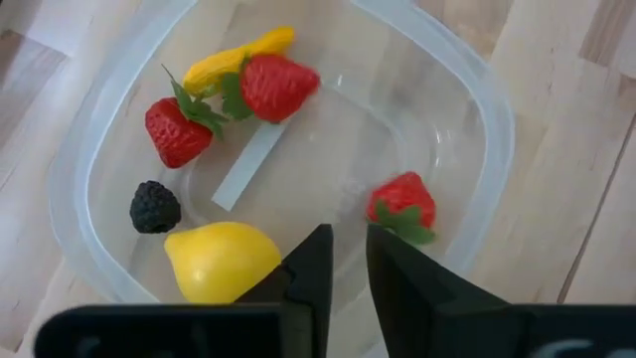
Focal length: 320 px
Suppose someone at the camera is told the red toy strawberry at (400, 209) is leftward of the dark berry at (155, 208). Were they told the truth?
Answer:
no
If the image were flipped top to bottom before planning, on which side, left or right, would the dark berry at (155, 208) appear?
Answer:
left
